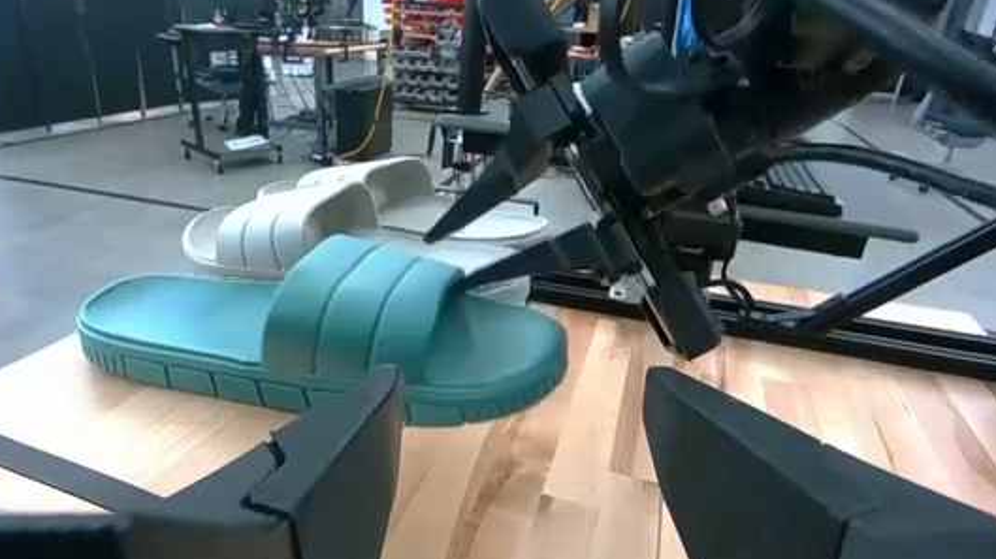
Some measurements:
[request] Taking image rows numbered from the top, is the row of the light grey slide near (245,241) minus the row of the teal slide near (262,343) negative or positive?
[reply] Negative
[request] In standard image coordinates, where y grows downward, which of the light grey slide near (245,241) or the teal slide near (262,343) has the larger y value?
[reply] The teal slide
